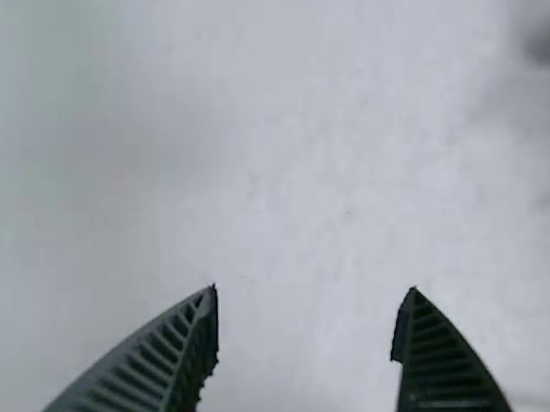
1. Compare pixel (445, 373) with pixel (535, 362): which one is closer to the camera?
Pixel (445, 373).
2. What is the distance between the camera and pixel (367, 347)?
0.240m.
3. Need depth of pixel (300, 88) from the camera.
0.251m.
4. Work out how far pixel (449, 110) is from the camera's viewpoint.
0.241m.
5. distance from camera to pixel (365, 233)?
0.243m.
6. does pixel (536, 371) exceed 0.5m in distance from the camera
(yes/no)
No.
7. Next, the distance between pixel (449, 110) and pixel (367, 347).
0.121m.
